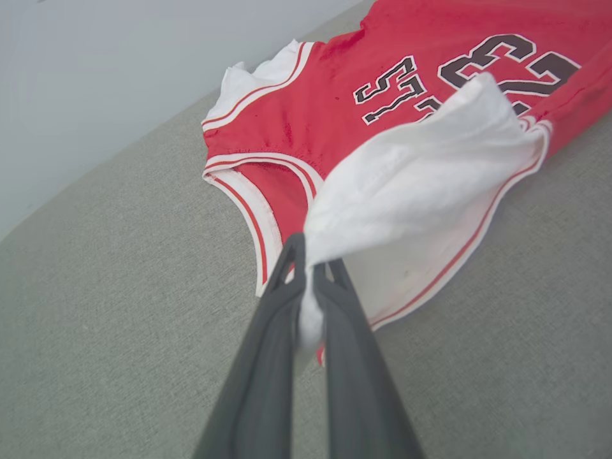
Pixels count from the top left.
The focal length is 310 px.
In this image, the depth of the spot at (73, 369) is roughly 24.9 centimetres.
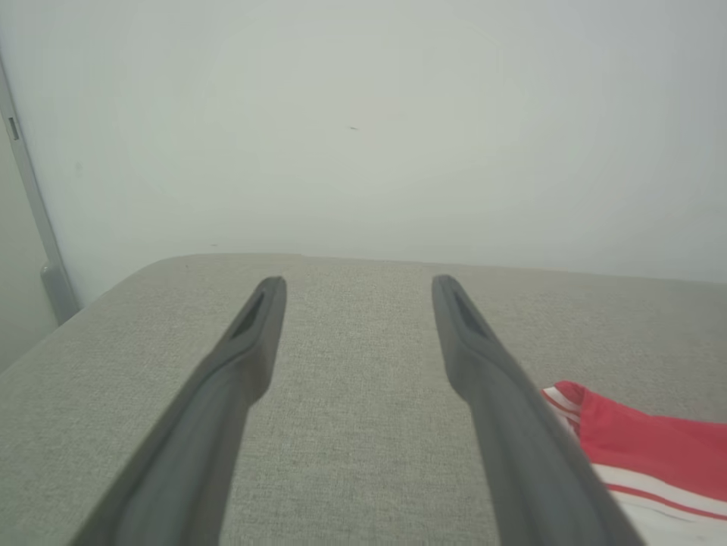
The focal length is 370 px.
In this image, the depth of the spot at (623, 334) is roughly 36.5 centimetres.
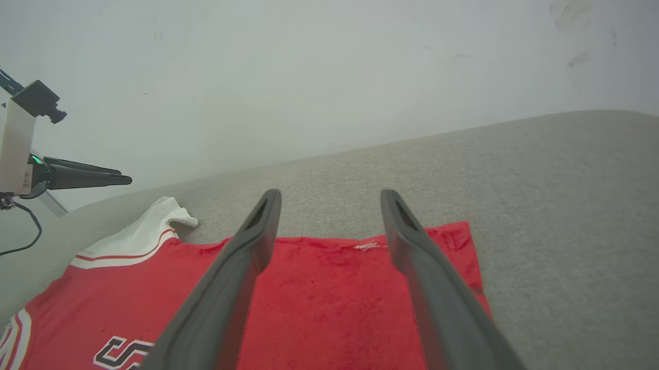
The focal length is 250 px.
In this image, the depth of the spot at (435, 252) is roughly 7.6 centimetres.
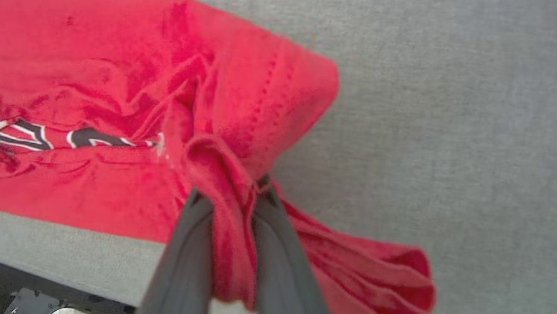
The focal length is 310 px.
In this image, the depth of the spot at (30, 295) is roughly 42.8 centimetres.
